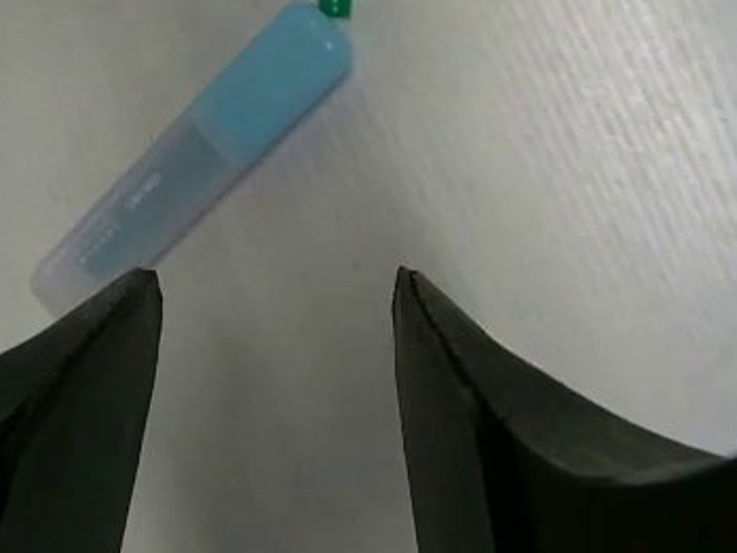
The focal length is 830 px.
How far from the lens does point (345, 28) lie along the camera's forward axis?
228 mm

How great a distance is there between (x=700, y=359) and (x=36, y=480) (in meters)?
0.19

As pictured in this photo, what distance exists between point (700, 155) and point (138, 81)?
6.23 inches

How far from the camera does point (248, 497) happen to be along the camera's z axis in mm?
252

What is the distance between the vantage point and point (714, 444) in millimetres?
229

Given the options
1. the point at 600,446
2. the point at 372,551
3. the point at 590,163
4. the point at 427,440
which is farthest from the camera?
the point at 372,551

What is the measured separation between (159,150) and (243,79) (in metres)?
0.03

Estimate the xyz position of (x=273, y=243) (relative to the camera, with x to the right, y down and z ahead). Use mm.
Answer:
(-28, -10, 239)

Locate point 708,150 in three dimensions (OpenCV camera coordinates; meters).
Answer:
(0.088, -0.033, 0.219)

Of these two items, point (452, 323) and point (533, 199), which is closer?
point (452, 323)

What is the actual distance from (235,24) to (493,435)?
0.18 metres

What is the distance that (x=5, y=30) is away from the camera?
0.796ft

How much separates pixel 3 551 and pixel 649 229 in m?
0.19

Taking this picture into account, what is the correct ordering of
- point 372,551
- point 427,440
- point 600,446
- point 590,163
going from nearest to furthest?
point 600,446, point 427,440, point 590,163, point 372,551

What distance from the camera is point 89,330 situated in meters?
0.11

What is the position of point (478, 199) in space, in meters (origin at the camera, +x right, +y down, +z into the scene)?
(0.030, -0.021, 0.229)

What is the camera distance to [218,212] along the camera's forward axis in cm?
24.0

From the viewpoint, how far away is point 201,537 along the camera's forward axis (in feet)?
0.84

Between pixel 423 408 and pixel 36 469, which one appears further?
pixel 423 408

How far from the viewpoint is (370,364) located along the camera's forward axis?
0.24 m

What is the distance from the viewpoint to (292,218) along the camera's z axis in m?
0.24

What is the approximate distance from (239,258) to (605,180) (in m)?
0.10

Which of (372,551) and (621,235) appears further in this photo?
(372,551)
